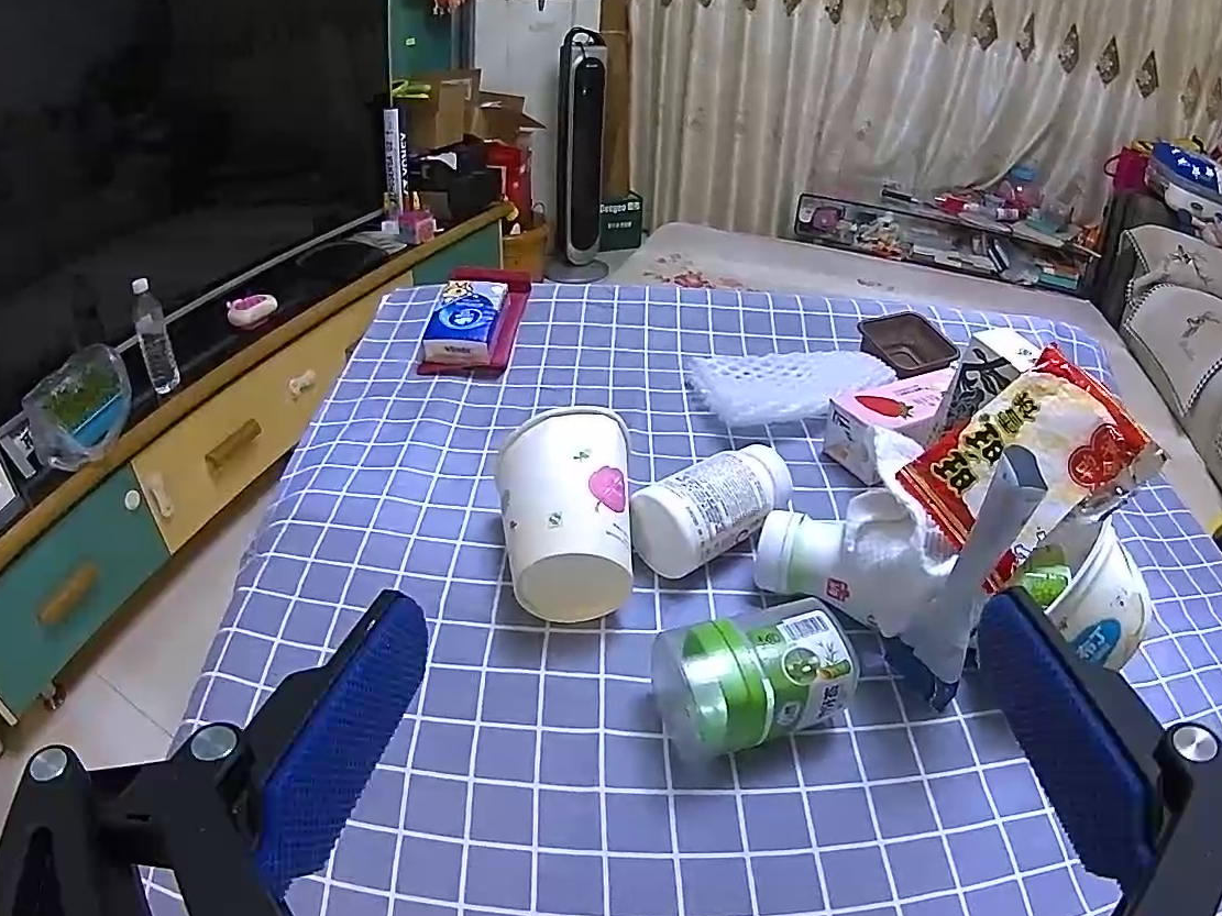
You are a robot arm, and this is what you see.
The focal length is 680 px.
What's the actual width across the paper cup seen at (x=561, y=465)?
0.058 m.
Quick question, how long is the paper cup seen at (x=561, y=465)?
0.103 m.
